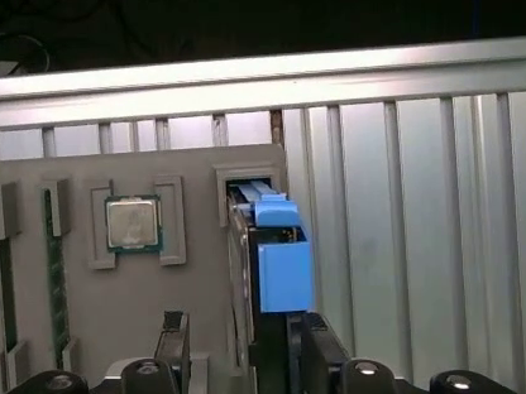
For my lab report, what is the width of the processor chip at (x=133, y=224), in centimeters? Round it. Just about 4 cm.
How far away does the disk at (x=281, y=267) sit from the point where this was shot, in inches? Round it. Looks like 7 in.
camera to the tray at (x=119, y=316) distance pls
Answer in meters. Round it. Depth: 0.34 m.
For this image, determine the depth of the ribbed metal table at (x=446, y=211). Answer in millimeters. The ribbed metal table at (x=446, y=211) sits about 350 mm away.
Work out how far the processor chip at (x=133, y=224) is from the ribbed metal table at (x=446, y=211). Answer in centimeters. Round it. Somewhere around 22 cm.
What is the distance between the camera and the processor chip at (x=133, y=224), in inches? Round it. Depth: 13 in.
